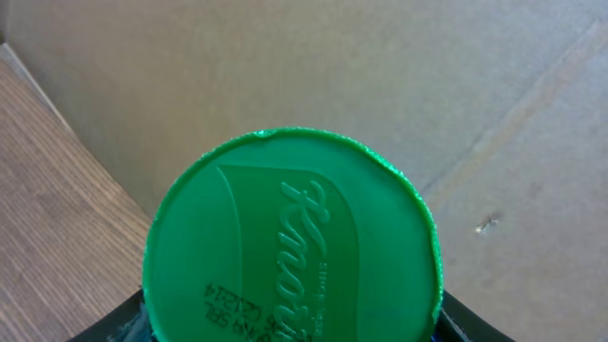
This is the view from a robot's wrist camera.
### Given the surface at (x=147, y=121) and the surface at (x=516, y=27), return the one closer to the camera. Use a full sentence.
Comparing how far the surface at (x=147, y=121) and the surface at (x=516, y=27) are from the camera, the nearer is the surface at (x=516, y=27).

### Given the surface at (x=447, y=67) and the surface at (x=335, y=68), return the one closer to the camera. Use a full sentence.
Comparing how far the surface at (x=447, y=67) and the surface at (x=335, y=68) are from the camera, the nearer is the surface at (x=447, y=67).

### Given the surface at (x=331, y=27) and the surface at (x=552, y=100), return the one closer to the camera. Use a full sentence.
Comparing how far the surface at (x=331, y=27) and the surface at (x=552, y=100) are from the camera, the nearer is the surface at (x=552, y=100).

### Please tell me the depth of the surface at (x=140, y=163) as seen from the camera. No need to be exact. Use a full sentence.
In this image, the depth of the surface at (x=140, y=163) is roughly 36 cm.

